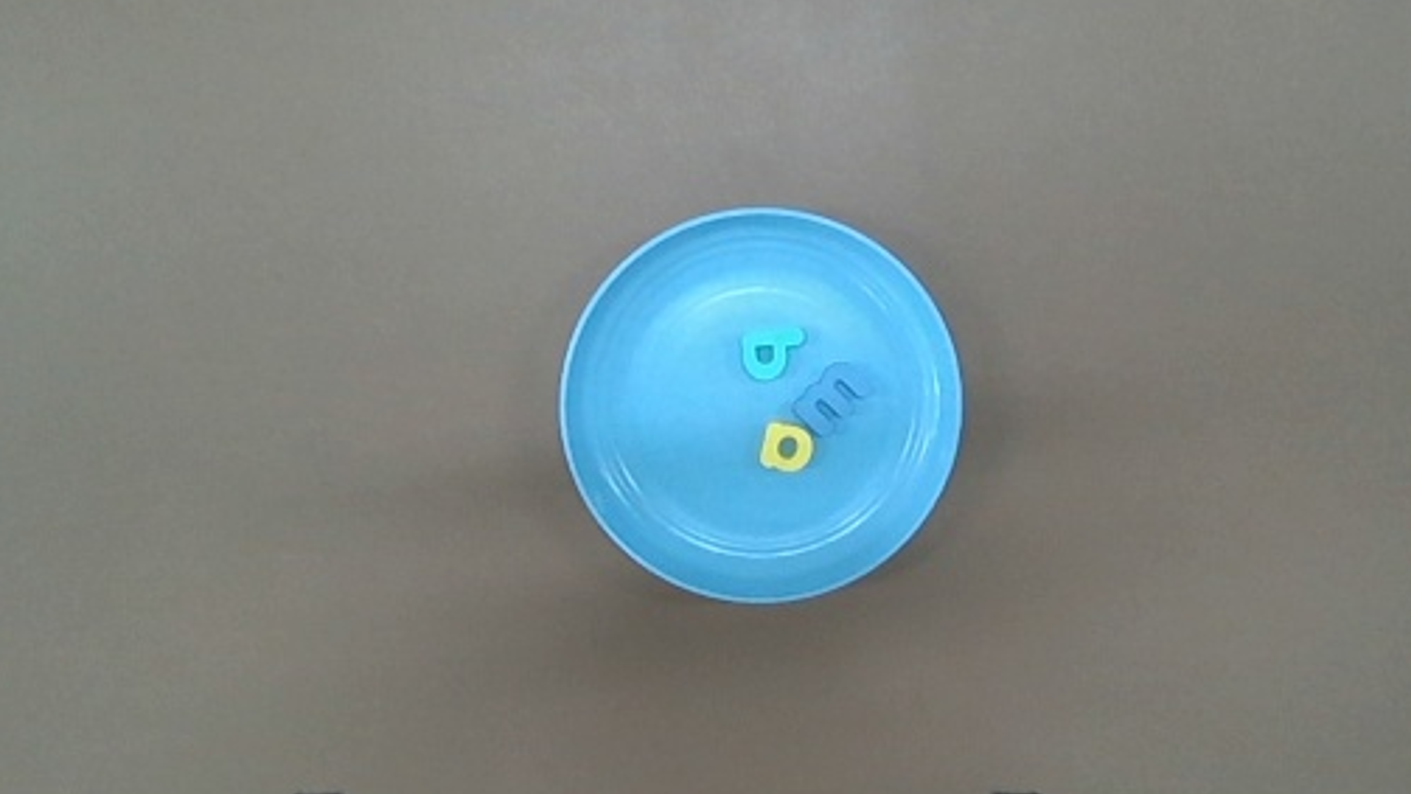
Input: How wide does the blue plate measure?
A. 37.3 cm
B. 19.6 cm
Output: B.
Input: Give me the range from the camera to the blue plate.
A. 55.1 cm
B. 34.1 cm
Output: A.
